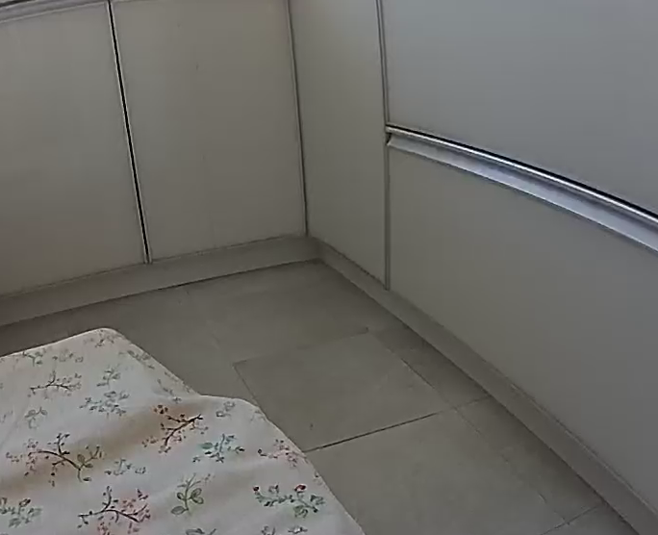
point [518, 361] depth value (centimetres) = 87.1
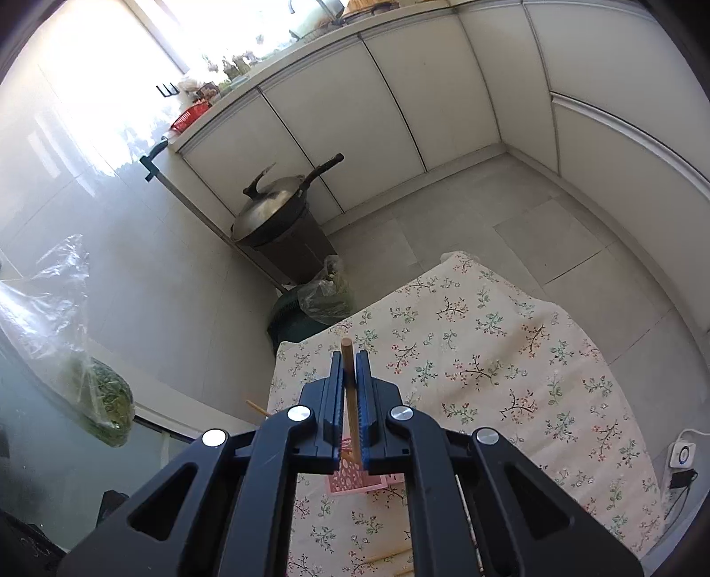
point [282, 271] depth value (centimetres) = 103.1
